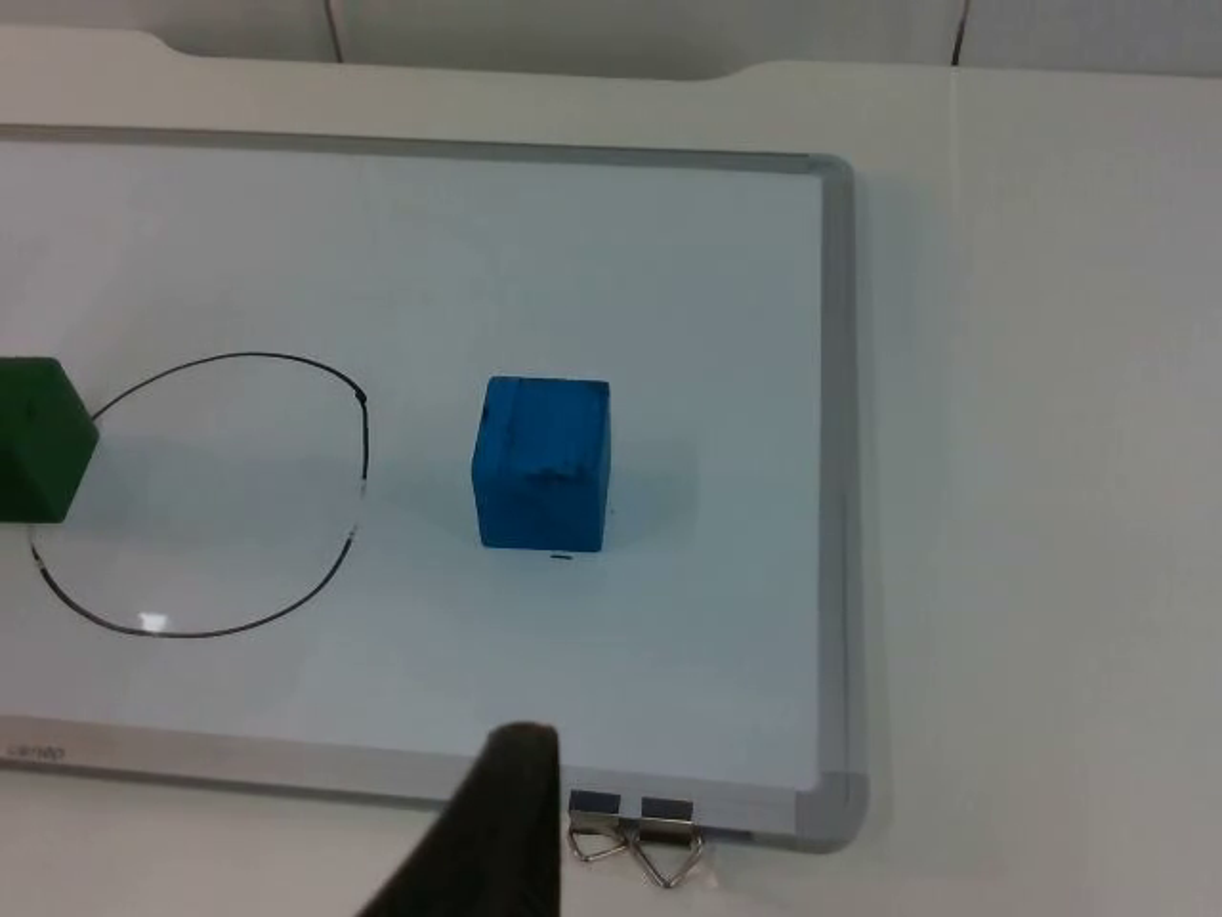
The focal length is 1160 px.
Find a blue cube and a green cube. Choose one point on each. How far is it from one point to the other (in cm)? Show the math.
Blue cube: pixel (543, 463), depth ~ 44.2 cm
Green cube: pixel (39, 442), depth ~ 48.0 cm
Gap in the image plane ~ 20.8 cm
Depth gap = 48.0 - 44.2 = 3.8 cm
Distance = sqrt(gap in the image plane**2 + depth gap**2) = sqrt(20.8**2 + 3.8**2) = 21.1 cm
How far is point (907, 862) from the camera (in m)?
0.395
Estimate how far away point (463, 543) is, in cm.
48.3
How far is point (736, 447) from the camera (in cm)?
51.2
